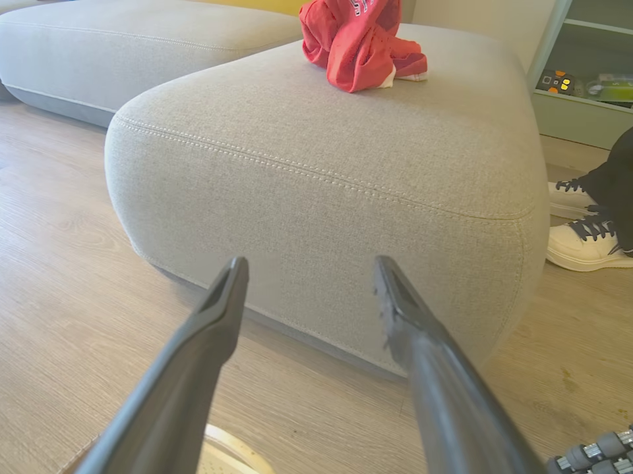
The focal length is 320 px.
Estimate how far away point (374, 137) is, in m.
0.32
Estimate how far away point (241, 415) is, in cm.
44.4
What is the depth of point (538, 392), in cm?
49.4
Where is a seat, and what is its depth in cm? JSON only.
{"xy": [329, 151], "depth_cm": 31.6}
